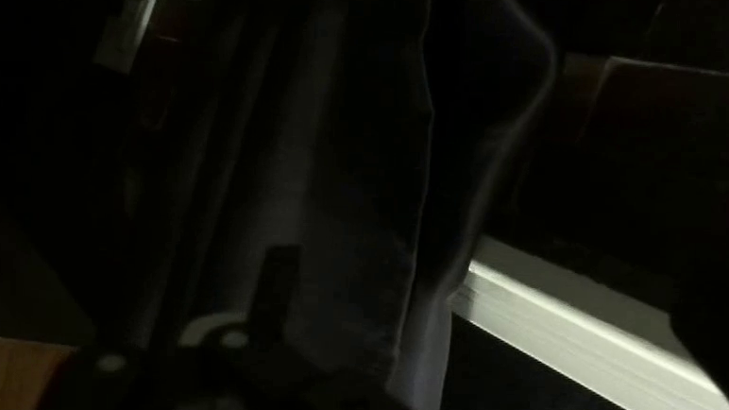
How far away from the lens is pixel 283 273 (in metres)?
0.139

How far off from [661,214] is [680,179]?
0.019 meters

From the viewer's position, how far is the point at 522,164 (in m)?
0.364

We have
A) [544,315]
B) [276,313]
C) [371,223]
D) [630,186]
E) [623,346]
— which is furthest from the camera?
[544,315]

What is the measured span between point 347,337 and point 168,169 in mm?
214

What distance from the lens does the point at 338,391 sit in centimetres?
9.4

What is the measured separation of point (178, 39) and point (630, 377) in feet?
1.837

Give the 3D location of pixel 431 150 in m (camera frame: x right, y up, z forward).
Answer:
(0.032, 0.027, 0.339)

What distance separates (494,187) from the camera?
1.153 feet

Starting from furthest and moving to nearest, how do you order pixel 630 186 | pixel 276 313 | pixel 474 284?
pixel 474 284 > pixel 630 186 > pixel 276 313

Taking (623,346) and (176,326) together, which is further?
(176,326)

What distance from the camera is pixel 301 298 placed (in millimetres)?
394

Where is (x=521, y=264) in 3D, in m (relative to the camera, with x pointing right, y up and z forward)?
(0.079, -0.030, 0.350)

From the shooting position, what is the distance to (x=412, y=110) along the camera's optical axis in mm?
340

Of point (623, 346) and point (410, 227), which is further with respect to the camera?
point (410, 227)

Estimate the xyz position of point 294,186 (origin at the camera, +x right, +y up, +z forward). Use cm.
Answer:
(-4.0, 1.1, 39.5)

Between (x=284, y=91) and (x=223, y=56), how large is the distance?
102mm

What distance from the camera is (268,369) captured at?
10.6cm

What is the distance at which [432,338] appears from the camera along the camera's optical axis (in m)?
0.388

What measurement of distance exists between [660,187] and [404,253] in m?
0.128

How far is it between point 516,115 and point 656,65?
74 mm

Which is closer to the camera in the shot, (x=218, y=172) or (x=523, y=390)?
(x=218, y=172)

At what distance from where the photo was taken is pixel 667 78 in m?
0.338
